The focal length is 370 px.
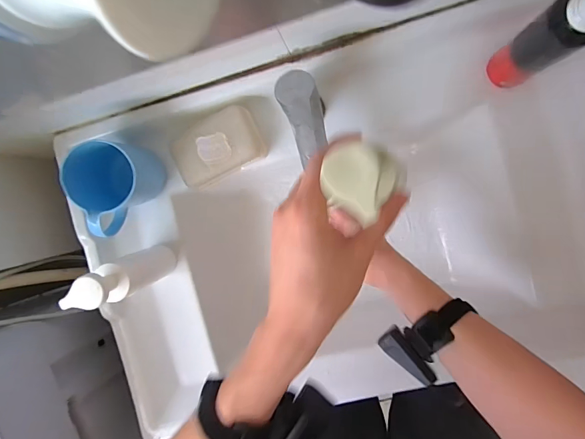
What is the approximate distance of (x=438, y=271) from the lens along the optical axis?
61.3 centimetres

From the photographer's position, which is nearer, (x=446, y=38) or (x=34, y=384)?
(x=446, y=38)

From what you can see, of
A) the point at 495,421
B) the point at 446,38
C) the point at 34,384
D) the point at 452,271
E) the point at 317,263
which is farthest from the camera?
the point at 452,271

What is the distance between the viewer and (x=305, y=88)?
38.6cm

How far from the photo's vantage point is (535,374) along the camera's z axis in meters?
0.33

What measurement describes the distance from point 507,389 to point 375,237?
8.28 inches

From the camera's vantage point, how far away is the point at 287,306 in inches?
10.51

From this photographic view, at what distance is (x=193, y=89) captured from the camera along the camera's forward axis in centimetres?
48.7

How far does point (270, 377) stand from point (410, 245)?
0.43 m

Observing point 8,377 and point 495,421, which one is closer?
point 495,421

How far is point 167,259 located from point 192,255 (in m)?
0.04

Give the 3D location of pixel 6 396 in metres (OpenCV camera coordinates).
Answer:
(-0.337, 0.208, 0.468)

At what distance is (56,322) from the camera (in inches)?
21.61

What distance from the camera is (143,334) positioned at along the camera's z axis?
0.57 metres

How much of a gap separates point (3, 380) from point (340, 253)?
18.03 inches

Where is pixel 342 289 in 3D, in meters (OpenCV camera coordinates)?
(0.036, 0.049, 0.269)

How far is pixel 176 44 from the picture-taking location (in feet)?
0.21

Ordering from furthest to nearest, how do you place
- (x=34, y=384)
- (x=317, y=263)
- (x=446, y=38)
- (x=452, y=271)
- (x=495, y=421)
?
(x=452, y=271) > (x=34, y=384) > (x=446, y=38) > (x=495, y=421) > (x=317, y=263)

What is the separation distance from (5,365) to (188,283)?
0.23 m

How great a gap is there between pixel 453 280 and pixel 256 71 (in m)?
0.43

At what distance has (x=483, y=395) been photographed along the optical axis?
0.36 metres

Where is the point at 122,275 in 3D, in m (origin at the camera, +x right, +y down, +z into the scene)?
(-0.192, 0.063, 0.436)

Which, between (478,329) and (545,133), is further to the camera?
(545,133)
